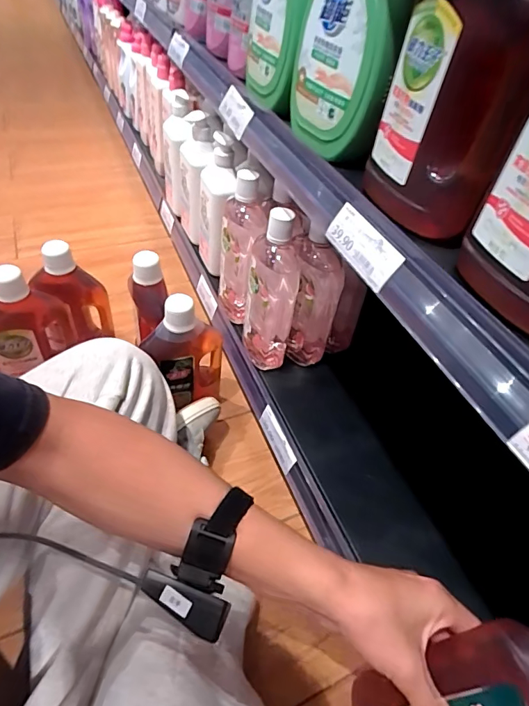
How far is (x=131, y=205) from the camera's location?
1.349m

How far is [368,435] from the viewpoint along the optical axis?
65.4cm

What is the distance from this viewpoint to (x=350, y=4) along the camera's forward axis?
15.19 inches

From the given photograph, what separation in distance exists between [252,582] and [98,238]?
103.8cm

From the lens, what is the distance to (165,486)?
34.4 cm

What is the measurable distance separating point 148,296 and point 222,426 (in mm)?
264

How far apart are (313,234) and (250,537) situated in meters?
0.405

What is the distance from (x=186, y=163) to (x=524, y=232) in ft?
2.294

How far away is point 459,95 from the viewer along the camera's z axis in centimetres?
31.8

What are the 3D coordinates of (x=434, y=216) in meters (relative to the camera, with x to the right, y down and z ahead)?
(0.151, -0.121, 0.382)

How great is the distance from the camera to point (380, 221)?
15.83 inches

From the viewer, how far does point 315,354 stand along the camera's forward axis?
0.742m

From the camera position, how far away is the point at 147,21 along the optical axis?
0.996 m

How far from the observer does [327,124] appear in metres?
0.462

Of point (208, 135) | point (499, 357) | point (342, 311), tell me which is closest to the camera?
point (499, 357)

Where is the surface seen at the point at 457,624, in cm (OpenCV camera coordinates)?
(15.2, 21.3, 35.6)

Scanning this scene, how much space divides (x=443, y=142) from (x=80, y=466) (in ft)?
1.248

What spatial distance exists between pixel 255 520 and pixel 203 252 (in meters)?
0.638

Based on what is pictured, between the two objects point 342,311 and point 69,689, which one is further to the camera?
point 342,311

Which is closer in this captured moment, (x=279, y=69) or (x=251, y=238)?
(x=279, y=69)

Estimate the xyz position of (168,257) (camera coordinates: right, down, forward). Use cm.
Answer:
(-24.8, -24.9, 111.9)

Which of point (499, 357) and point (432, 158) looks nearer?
point (499, 357)

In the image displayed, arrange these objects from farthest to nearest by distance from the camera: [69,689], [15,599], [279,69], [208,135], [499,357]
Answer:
[208,135]
[15,599]
[279,69]
[69,689]
[499,357]
